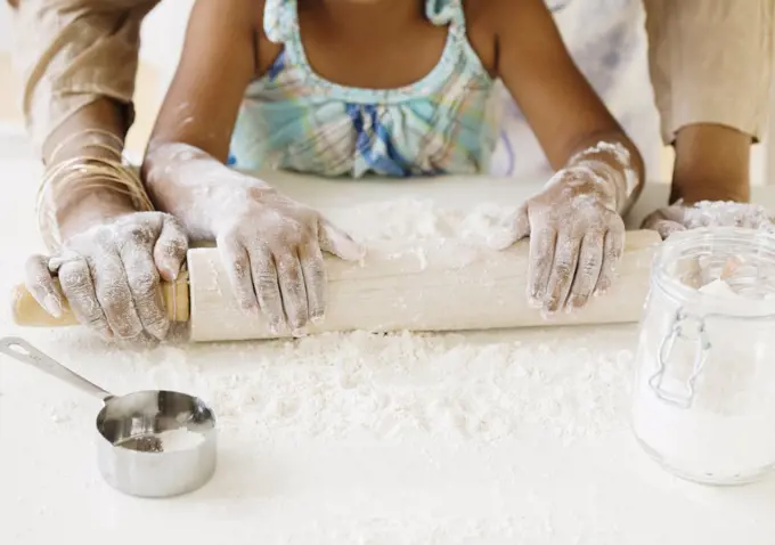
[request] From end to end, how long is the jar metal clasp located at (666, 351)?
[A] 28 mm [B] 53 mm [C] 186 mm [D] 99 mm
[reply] [B]
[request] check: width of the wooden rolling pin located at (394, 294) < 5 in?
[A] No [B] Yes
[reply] [B]
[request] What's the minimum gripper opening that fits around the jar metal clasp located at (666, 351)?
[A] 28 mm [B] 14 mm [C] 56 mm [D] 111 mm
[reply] [A]
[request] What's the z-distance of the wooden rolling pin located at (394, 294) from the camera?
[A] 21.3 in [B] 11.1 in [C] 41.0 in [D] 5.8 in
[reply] [C]
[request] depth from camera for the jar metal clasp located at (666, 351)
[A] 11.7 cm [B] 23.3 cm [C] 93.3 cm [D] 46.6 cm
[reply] [C]
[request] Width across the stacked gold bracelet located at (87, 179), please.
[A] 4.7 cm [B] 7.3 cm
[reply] [B]
